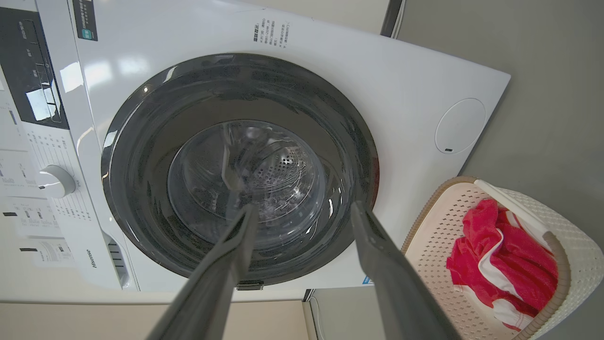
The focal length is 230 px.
Along the camera's viewing axis, point (524,244) is 0.34 m out.
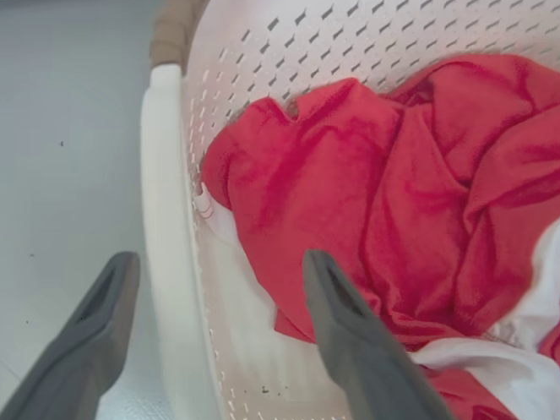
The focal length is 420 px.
Along the camera's viewing axis, point (193,57) is 0.13 m out.
